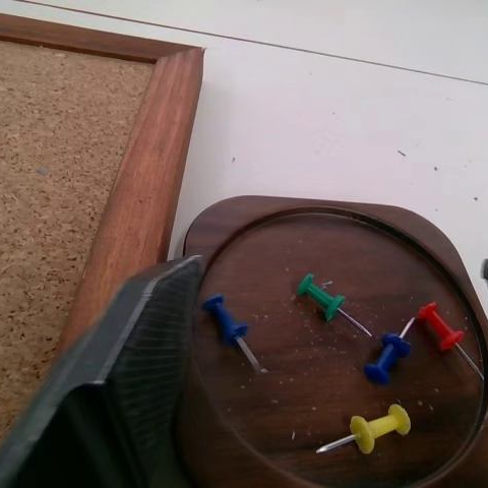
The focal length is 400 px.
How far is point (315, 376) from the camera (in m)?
0.11
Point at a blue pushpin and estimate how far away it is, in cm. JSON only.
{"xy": [233, 330], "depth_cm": 10.4}
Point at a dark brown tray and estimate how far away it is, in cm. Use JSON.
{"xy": [386, 258], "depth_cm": 13.8}
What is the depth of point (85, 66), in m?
0.17
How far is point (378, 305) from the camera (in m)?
0.13
